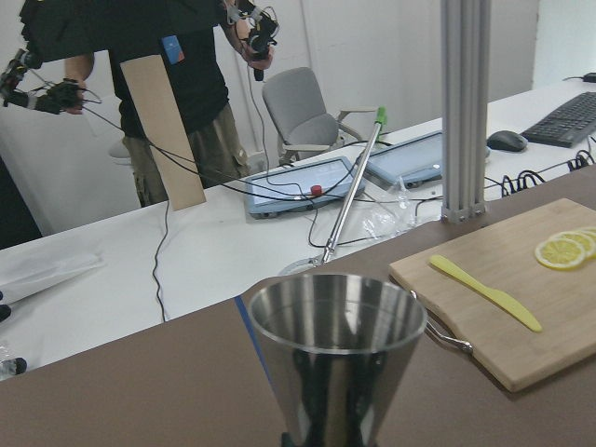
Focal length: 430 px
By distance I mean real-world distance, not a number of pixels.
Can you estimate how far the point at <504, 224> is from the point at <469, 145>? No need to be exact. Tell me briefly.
They're about 133 millimetres apart.
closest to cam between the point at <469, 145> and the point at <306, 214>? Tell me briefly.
That's the point at <469, 145>.
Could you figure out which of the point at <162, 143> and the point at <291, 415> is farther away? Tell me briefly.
That would be the point at <162, 143>.
